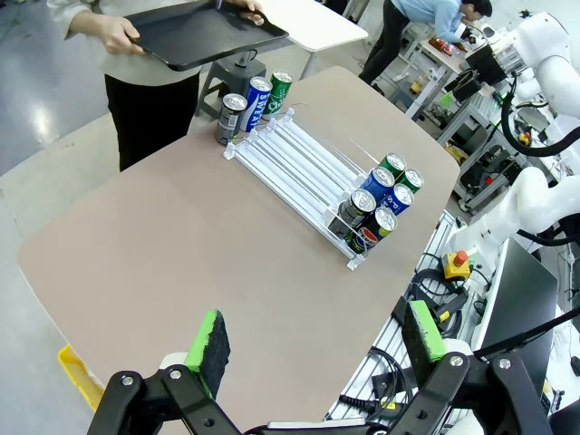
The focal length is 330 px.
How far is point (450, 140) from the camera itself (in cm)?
261.6

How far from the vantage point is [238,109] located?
0.646 meters

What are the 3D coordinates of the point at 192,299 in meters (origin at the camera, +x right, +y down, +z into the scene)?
(-0.165, 0.132, 0.530)

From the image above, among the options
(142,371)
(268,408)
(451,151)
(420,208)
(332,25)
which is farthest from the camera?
(451,151)

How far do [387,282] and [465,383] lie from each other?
24.57 inches

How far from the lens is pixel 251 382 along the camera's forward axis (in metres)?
0.493

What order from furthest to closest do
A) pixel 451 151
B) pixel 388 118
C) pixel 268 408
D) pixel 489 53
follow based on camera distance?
1. pixel 451 151
2. pixel 388 118
3. pixel 489 53
4. pixel 268 408

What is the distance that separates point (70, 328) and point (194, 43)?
601mm

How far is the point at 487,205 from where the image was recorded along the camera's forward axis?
229.4cm

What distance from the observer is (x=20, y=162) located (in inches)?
53.45

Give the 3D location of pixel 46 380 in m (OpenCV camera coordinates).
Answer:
(-1.004, 0.655, 0.973)

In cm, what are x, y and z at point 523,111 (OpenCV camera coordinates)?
(184.9, -87.6, 203.0)

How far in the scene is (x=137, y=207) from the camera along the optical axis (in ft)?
1.892

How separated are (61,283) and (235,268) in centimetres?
31.7

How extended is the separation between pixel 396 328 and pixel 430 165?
53.1cm

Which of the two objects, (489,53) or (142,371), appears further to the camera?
(489,53)

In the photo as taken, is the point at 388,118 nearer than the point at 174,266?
No

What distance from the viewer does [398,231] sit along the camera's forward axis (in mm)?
783

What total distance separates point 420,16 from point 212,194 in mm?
2224

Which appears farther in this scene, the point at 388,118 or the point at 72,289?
the point at 388,118

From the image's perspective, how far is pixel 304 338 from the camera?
1.849 ft

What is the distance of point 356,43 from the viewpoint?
353.0 centimetres

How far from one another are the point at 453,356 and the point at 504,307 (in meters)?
1.042
